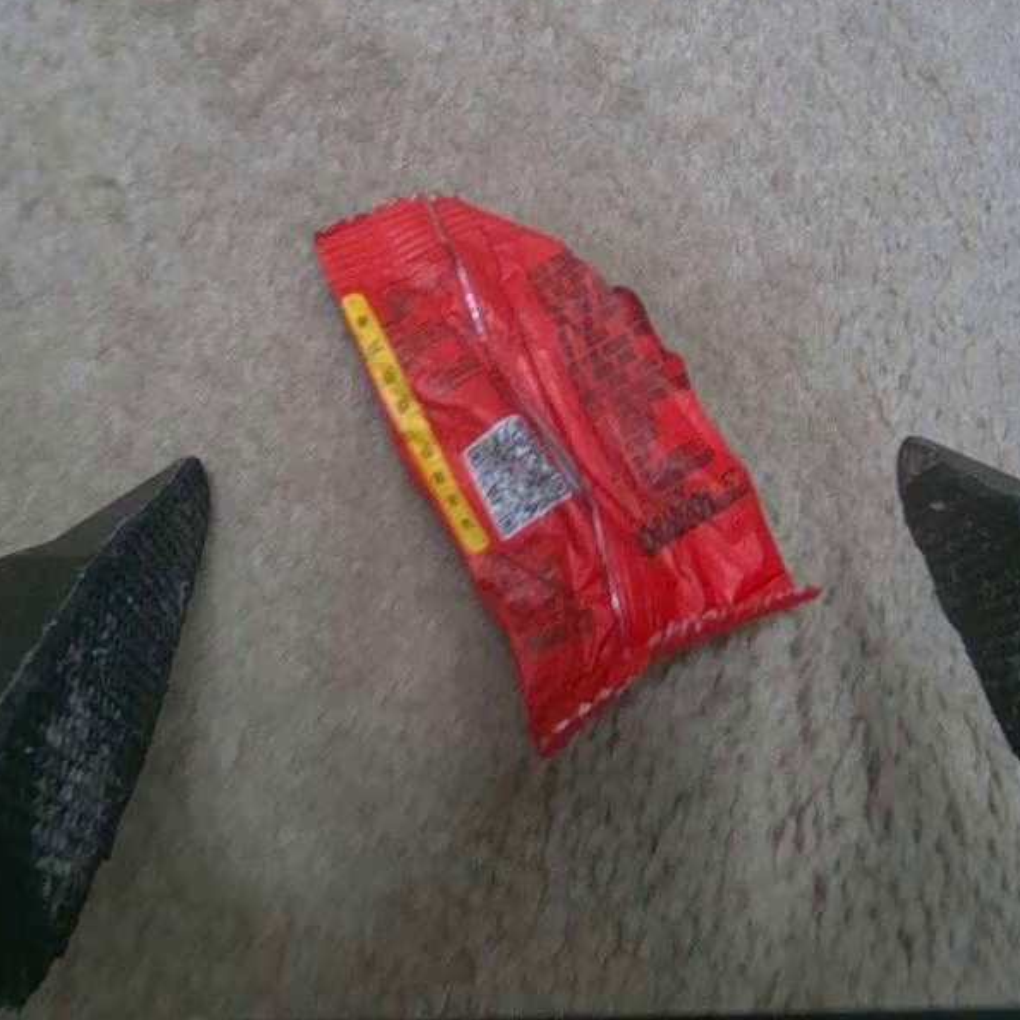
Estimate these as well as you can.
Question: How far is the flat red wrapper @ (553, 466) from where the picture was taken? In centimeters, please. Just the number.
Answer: 13.9

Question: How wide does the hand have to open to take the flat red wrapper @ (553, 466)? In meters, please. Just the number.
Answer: 0.051

